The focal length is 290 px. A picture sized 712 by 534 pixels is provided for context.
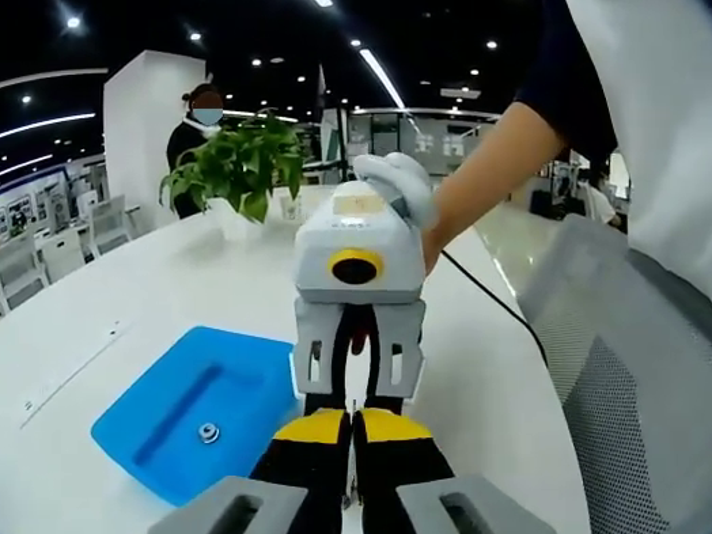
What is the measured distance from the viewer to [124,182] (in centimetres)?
237.4

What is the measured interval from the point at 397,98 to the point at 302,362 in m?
5.864

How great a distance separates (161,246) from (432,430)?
0.885m

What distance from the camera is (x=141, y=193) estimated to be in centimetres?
237.0

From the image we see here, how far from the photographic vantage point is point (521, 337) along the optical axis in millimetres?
308

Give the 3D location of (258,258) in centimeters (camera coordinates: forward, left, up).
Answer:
(58.8, 20.7, 1.9)

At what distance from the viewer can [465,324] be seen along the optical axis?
1.130 feet

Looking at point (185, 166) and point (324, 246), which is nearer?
point (324, 246)

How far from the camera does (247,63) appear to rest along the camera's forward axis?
3293 millimetres

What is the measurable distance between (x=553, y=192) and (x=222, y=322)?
239.15 inches

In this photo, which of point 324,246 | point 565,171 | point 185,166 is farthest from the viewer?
point 565,171

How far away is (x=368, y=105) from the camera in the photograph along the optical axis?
5056 mm

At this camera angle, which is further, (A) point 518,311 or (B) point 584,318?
(A) point 518,311

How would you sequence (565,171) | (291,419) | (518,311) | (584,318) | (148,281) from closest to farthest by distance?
1. (291,419)
2. (584,318)
3. (518,311)
4. (148,281)
5. (565,171)

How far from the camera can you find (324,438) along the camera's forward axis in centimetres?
8.1

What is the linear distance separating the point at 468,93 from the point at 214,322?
6074mm

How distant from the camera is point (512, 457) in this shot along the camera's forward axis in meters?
0.164

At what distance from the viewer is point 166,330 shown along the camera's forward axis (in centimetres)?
33.6

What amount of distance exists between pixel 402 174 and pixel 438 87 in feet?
19.470

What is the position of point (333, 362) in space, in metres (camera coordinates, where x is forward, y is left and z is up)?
(0.166, 0.013, -0.057)

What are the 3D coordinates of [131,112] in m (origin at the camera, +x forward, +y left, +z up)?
(2.074, 2.449, 1.756)

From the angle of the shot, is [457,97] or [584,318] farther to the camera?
[457,97]

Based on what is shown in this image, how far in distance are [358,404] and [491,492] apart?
0.676 feet
